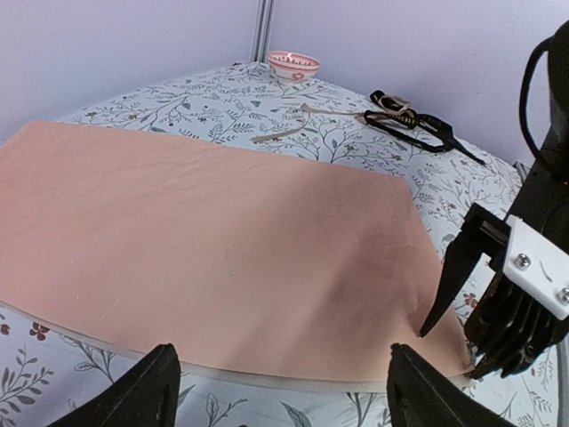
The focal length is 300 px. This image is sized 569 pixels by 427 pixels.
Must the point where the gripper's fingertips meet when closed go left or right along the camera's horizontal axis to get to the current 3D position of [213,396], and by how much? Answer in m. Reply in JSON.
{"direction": "left", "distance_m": 0.040}

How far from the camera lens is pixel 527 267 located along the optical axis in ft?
0.31

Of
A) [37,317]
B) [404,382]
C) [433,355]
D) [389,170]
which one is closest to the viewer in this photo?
[404,382]

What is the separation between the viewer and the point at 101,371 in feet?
0.47

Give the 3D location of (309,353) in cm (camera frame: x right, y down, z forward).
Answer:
(1.8, 9.3, 18.0)

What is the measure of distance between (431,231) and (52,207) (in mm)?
389

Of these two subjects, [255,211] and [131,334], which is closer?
[131,334]

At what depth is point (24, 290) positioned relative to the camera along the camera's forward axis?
0.17 metres

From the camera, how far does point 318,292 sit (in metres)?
0.22

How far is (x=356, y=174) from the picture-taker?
0.36 m

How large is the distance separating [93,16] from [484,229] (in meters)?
0.56

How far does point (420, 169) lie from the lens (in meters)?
0.41

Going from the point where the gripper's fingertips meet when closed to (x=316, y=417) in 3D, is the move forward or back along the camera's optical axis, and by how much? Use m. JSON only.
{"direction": "forward", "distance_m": 0.054}

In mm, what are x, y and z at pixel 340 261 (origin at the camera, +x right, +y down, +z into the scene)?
(49, 43, 249)

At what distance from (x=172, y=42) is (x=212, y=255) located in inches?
19.77

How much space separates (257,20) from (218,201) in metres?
0.66

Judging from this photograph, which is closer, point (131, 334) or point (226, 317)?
point (131, 334)

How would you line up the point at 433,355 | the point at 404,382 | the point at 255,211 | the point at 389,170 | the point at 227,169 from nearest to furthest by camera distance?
the point at 404,382 → the point at 433,355 → the point at 255,211 → the point at 227,169 → the point at 389,170

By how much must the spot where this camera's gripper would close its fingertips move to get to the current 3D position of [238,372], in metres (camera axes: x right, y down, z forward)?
(-0.026, 0.046, 0.070)

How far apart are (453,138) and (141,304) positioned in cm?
60.1

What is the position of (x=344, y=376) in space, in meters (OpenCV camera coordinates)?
(0.040, 0.106, 0.171)

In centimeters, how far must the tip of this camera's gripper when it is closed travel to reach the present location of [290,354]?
9.4

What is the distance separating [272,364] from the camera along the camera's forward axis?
171mm

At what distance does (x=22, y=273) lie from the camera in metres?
0.17

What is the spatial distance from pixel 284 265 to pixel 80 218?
0.19 metres

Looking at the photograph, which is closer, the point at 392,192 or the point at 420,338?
the point at 420,338

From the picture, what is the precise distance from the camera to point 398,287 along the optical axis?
23.4 centimetres
